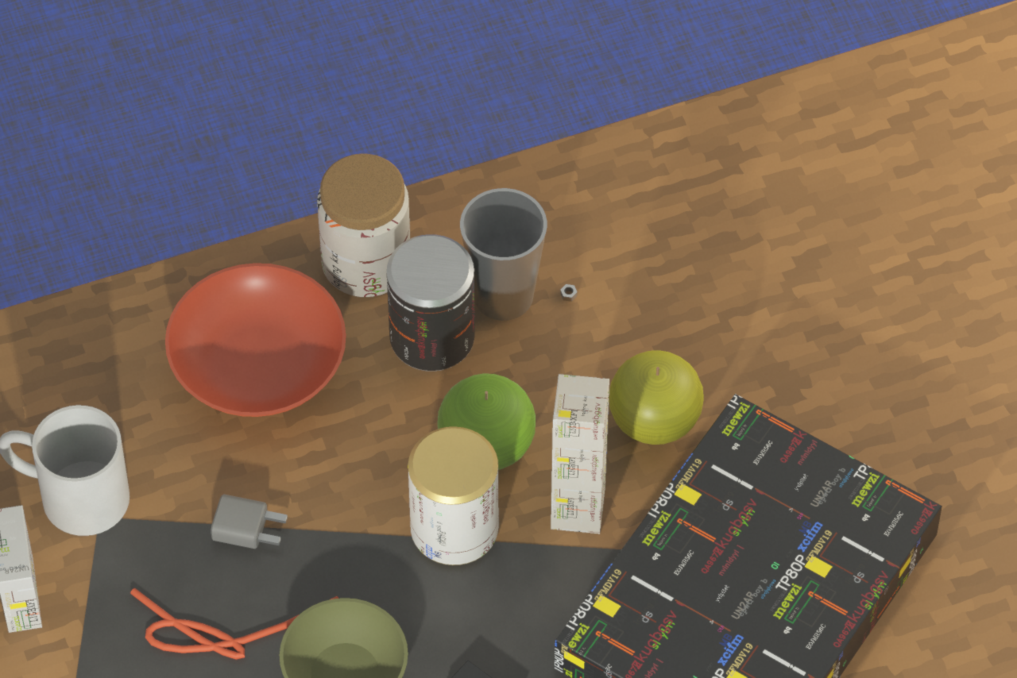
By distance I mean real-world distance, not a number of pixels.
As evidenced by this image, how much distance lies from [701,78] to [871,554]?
1.249m

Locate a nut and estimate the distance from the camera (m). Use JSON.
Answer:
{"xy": [568, 289], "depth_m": 3.530}

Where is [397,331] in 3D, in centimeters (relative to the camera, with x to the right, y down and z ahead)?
(-9.5, -0.6, 345.4)

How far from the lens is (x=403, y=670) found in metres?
3.289

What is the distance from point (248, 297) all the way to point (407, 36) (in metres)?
1.056

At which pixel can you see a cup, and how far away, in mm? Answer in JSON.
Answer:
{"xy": [504, 250], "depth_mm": 3516}

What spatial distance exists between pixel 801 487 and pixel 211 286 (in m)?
0.546

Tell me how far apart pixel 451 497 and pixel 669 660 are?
8.73 inches

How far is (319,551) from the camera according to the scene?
3391 mm

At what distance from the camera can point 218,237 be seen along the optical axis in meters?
4.371

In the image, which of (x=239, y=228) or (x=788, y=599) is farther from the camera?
(x=239, y=228)

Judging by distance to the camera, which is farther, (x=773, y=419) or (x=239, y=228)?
(x=239, y=228)

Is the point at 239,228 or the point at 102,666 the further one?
the point at 239,228

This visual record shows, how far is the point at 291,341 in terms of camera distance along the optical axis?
349.9 centimetres

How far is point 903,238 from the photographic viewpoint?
11.686 feet

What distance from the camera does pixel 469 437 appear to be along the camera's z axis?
10.899ft

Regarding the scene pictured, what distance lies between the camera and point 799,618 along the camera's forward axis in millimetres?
3299

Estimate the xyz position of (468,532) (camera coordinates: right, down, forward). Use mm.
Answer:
(-33, 160, 3336)

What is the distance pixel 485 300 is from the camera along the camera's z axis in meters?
3.492
